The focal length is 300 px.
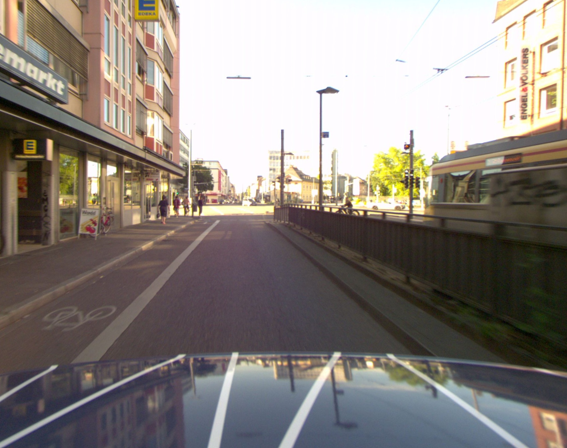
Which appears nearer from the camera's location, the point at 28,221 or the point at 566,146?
the point at 28,221

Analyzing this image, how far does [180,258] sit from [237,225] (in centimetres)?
953

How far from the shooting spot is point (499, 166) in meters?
10.4

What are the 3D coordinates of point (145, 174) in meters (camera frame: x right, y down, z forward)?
(-7.85, -2.74, 15.75)

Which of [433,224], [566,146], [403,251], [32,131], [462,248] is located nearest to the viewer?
[462,248]

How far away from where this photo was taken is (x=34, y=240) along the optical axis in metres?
7.61

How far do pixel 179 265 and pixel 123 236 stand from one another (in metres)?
5.56

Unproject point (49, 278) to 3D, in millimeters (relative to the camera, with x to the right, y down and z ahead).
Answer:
(-4833, 1127, 5597)

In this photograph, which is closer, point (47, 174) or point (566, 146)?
point (47, 174)

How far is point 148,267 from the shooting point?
704cm

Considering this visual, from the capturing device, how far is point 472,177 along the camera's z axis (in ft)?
44.0

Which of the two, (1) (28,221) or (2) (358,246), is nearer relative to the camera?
(2) (358,246)

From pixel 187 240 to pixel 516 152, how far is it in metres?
11.0

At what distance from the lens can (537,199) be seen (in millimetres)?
2738

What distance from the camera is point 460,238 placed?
360cm

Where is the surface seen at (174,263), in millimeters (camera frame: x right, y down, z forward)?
(-2871, 1024, 7483)

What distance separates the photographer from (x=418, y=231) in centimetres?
407

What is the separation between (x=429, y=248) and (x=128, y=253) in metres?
7.69

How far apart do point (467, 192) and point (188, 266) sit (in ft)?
37.9

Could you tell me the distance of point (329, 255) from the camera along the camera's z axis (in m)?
7.50

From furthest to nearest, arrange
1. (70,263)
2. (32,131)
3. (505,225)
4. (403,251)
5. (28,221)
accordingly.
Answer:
1. (28,221)
2. (70,263)
3. (32,131)
4. (403,251)
5. (505,225)

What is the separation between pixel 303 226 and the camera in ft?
35.8

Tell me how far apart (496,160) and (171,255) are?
34.2 ft
